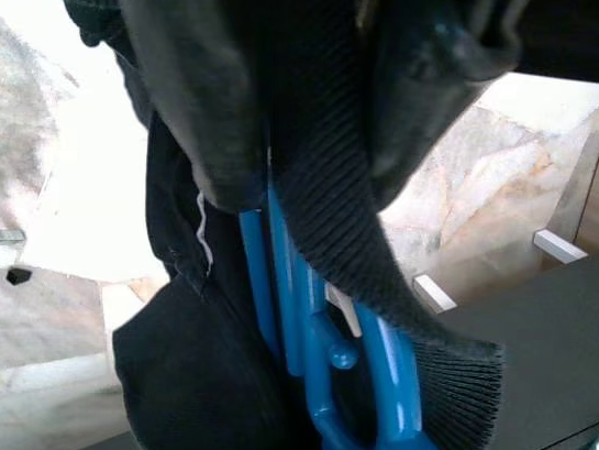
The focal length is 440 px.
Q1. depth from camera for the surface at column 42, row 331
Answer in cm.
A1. 88.3

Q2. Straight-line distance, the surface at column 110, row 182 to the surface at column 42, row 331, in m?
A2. 0.367

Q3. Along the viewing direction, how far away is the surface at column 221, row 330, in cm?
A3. 13.2

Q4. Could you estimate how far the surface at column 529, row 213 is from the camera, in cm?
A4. 124.2

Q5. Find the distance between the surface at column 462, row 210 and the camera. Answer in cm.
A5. 114.0

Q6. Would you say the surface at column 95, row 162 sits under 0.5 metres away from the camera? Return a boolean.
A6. False

